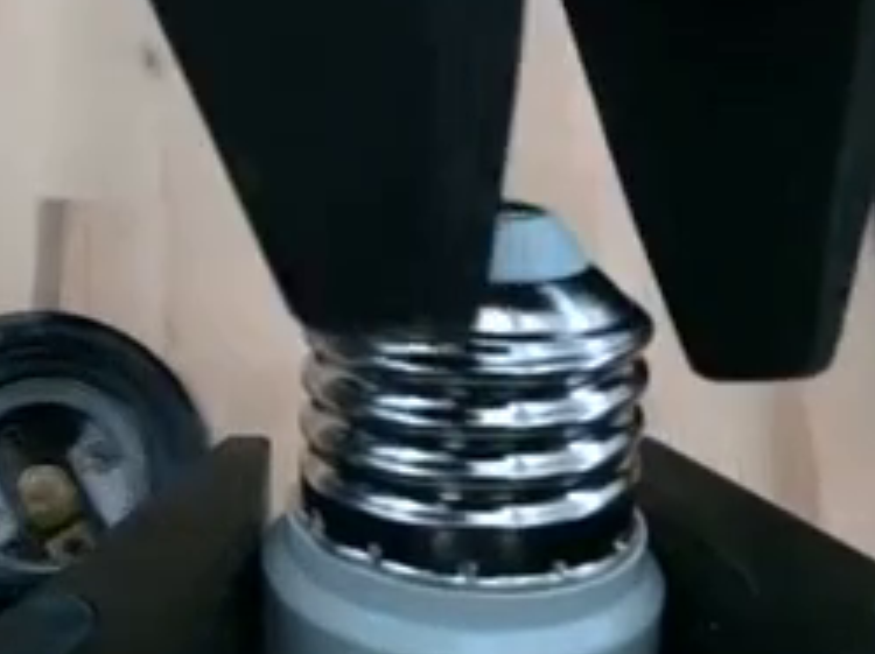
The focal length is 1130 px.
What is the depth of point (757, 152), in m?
0.101
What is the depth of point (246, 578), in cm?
8.3
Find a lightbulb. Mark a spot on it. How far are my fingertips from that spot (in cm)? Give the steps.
Where the fingertips would meet: pixel (439, 471), depth ~ 10.9 cm
Lightbulb: pixel (463, 557), depth ~ 7.7 cm
Forward = object depth - fingertip depth = 7.7 - 10.9 = -3.2 cm
Right of the fingertips ~ -0.1 cm
Down from the fingertips ~ 0.1 cm
Straight-line distance = sqrt(forward**2 + right**2 + down**2) = sqrt((-3.2)**2 + (-0.1)**2 + 0.1**2) = 3.2 cm
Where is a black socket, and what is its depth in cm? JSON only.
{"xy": [33, 477], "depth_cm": 17.6}
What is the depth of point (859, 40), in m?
0.096
